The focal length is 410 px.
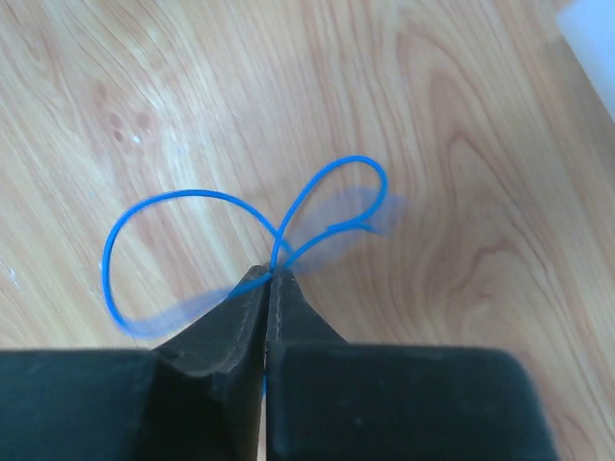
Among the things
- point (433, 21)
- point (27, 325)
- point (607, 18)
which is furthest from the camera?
point (27, 325)

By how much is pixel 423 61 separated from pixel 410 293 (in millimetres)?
79

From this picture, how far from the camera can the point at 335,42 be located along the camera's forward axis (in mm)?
137

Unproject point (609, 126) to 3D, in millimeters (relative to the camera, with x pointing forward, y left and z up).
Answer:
(137, -97, 33)

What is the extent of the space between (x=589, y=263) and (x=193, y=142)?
0.143m

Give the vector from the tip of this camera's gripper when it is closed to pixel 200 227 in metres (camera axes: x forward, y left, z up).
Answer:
(0.003, 0.025, 0.018)

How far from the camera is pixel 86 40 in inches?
5.59

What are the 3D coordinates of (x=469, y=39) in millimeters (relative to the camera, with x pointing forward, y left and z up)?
(135, -52, 61)

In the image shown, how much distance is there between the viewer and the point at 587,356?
0.150 m

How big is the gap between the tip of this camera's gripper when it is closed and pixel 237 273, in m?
0.012

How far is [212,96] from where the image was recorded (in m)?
0.143

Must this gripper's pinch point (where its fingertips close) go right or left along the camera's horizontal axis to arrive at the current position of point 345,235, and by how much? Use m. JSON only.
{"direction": "right", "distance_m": 0.028}

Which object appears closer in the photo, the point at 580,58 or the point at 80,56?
the point at 580,58

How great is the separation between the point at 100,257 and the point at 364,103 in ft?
0.376

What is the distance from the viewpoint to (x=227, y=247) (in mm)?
152

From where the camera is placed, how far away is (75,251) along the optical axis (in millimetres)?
156

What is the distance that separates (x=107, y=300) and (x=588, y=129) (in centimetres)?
18.2

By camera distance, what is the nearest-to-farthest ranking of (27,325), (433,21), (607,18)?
(607,18)
(433,21)
(27,325)

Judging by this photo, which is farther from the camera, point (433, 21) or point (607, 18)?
point (433, 21)

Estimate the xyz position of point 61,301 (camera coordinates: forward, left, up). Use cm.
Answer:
(16.0, 9.9, -2.9)

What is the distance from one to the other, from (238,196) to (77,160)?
63 mm

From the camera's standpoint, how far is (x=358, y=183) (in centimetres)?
14.5

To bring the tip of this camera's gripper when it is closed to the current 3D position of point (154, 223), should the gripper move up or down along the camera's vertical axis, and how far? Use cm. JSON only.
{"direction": "up", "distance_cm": 2.0}

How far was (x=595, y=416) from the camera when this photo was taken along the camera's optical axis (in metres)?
0.154

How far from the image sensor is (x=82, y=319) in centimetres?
16.1

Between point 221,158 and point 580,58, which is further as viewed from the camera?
point 221,158

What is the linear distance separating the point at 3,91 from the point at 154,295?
9.6cm
